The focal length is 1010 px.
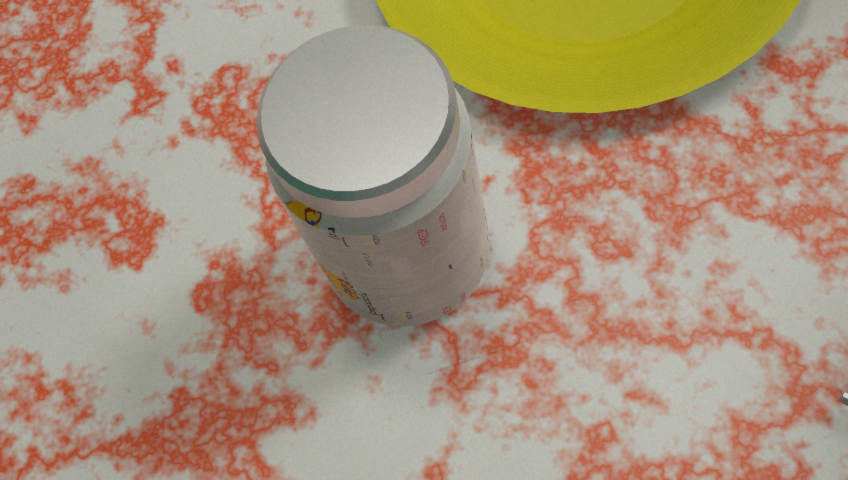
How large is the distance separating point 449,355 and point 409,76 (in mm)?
118

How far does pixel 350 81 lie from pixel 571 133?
0.432 feet

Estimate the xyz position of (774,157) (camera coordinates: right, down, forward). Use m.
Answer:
(0.132, -0.031, 0.378)

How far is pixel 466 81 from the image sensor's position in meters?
0.390

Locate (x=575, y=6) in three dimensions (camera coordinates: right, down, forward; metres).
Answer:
(0.062, -0.096, 0.412)

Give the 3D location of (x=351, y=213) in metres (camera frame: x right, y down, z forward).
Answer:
(-0.020, -0.007, 0.282)

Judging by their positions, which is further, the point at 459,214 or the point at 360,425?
the point at 360,425

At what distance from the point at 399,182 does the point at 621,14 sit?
176 mm

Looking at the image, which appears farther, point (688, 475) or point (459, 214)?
point (688, 475)

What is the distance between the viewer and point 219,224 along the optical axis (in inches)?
15.65

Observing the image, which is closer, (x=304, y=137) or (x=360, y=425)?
(x=304, y=137)

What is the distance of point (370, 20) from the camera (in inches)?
16.83

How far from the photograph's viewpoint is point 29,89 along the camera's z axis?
43.6 cm

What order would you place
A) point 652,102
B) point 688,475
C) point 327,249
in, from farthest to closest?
point 652,102 > point 688,475 > point 327,249

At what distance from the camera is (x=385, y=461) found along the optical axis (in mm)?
351

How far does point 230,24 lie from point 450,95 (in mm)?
186

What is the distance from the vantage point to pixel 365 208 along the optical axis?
11.00 inches

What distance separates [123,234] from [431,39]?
145 millimetres

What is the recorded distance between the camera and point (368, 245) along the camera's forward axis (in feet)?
0.973

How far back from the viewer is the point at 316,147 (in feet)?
0.921

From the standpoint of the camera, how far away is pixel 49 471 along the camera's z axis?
0.366 m

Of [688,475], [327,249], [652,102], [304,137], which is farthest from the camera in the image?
[652,102]

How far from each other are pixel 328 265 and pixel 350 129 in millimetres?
61
